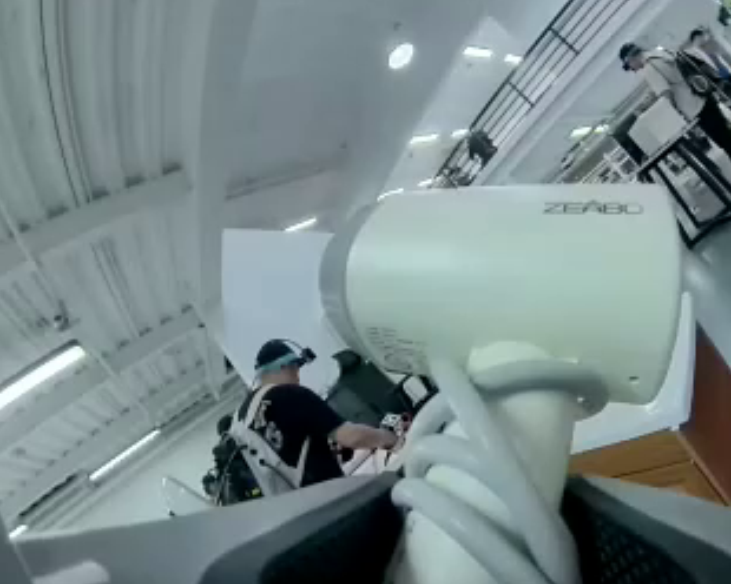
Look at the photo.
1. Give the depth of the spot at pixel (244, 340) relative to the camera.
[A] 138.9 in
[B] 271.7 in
A
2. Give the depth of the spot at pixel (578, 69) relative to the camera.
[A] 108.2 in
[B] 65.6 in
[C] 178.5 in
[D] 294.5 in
C
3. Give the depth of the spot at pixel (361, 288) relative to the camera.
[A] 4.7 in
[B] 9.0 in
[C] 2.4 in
A
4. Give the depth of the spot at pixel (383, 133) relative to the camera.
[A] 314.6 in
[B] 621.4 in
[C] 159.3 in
A
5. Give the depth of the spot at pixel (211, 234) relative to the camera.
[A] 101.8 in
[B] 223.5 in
A
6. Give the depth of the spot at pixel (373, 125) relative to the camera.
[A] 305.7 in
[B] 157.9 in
A
